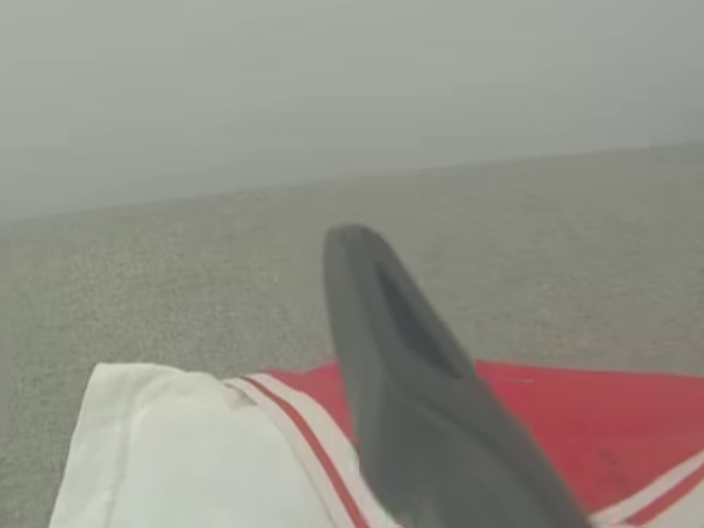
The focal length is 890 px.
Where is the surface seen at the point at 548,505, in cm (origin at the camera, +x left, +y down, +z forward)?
(-1.5, 1.8, 7.4)

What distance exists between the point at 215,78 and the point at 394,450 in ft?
1.74

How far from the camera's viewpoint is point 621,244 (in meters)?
0.42

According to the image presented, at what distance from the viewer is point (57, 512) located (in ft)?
0.87

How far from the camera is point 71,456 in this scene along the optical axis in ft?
0.90

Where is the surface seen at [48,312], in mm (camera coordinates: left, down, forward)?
(127, 21, 360)

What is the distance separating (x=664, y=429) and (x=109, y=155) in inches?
16.70

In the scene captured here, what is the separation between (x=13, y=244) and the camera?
0.42m

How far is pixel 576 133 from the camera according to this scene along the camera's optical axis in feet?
2.29

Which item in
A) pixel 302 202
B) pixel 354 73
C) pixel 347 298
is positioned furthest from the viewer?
pixel 354 73

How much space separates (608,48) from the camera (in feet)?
2.19

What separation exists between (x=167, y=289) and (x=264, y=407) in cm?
12.1

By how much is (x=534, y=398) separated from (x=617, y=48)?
44.7 cm

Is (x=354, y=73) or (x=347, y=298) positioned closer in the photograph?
(x=347, y=298)

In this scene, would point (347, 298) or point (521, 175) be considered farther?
point (521, 175)

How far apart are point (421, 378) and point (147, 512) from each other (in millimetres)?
202

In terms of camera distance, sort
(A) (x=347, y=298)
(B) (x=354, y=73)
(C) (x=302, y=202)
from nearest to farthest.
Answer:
1. (A) (x=347, y=298)
2. (C) (x=302, y=202)
3. (B) (x=354, y=73)

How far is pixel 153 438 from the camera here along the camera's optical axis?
0.27m

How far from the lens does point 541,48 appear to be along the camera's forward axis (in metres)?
0.65

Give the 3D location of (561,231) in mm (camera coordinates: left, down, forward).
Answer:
(-94, -16, 430)

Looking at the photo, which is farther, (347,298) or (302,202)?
(302,202)

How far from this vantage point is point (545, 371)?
1.017 ft

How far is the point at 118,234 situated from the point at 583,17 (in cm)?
38.8
